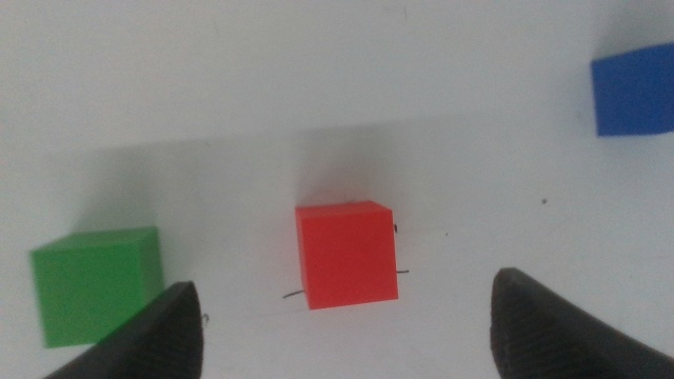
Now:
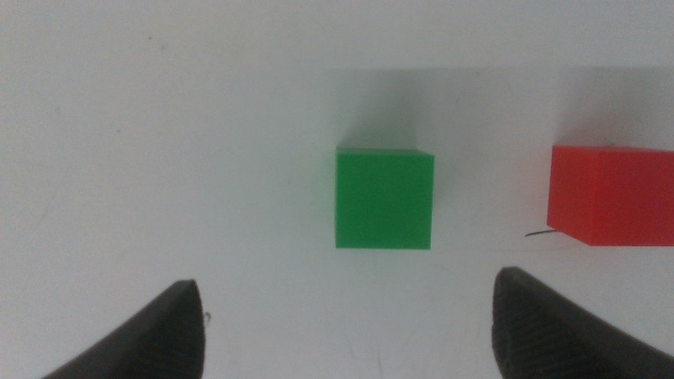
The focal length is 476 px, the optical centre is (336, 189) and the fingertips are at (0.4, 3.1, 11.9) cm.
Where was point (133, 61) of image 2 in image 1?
out of view
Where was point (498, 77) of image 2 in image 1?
[229, 145]
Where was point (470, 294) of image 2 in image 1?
[235, 364]
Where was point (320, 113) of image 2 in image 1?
[47, 199]
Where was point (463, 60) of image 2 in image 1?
[190, 132]
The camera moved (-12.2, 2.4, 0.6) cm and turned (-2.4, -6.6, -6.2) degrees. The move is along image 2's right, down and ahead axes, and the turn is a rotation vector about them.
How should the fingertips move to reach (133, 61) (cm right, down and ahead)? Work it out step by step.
Match in image 1: out of view, so can't triangulate
Estimated depth ≈ 27.4 cm
Right of the camera = (x − centre x) × depth ÷ focal length = (133 − 336) × 27.4 ÷ 476 = -11.7 cm
Down from the camera = (y − centre y) × depth ÷ focal length = (61 − 189) × 27.4 ÷ 476 = -7.4 cm
From the fingertips = (right, down, depth) − fingertips = (-11.7, -7.4, 27.4) − (0.4, 3.1, 11.9) = (-12.1, -10.5, 15.5) cm
Between the fingers? no
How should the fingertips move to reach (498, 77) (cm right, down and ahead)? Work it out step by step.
Match in image 1: (229, 145)
Lens distortion: small
Corrected for the turn = (229, 145) rotated by (2.4, 6.6, 6.2) degrees = (291, 118)
Disparity in x = 291 − 498 = -207 px
Pixels from centre = 291 − 336 = -45 px
Depth = (focal length × move right − pixels from centre × move ahead) ÷ disparity = (476 × (-12.2) − (-45) × 0.6) ÷ (-207) = (-5807.2 − (-27)) ÷ (-207) = -5780.2 ÷ (-207) = 27.9 cm
Right of the camera = (x − centre x) × depth ÷ focal length = (498 − 336) × 27.9 ÷ 476 = 9.5 cm
Down from the camera = (y − centre y) × depth ÷ focal length = (77 − 189) × 27.9 ÷ 476 = -6.6 cm
From the fingertips = (right, down, depth) − fingertips = (9.5, -6.6, 27.9) − (0.4, 3.1, 11.9) = (9.1, -9.7, 16.0) cm
Between the fingers? no
